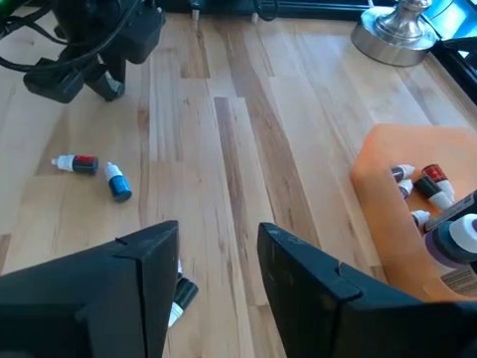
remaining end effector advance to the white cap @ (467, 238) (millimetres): 117
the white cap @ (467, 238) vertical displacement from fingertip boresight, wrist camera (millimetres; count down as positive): +70
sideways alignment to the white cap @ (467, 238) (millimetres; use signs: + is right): +199
